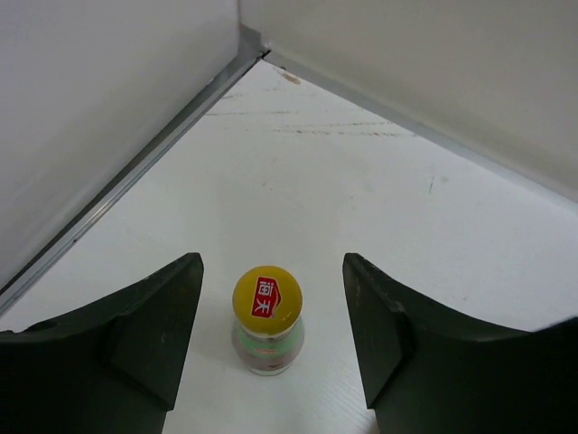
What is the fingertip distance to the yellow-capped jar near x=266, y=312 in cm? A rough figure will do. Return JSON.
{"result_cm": 3}
